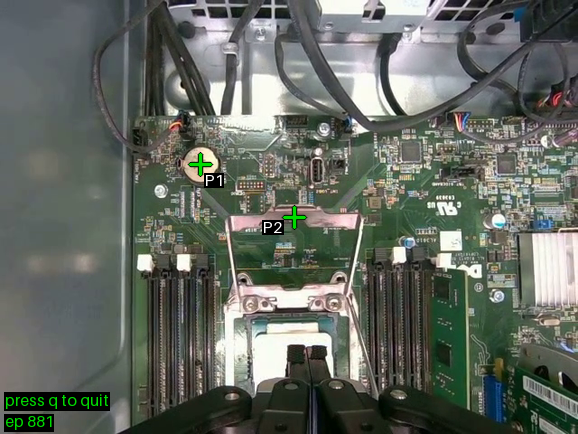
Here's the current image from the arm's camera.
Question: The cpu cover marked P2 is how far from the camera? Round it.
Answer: roughly 20 cm

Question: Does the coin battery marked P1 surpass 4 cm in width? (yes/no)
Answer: no

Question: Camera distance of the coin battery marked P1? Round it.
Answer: roughly 20 cm

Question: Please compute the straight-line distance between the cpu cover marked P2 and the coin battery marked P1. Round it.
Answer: roughly 6 cm

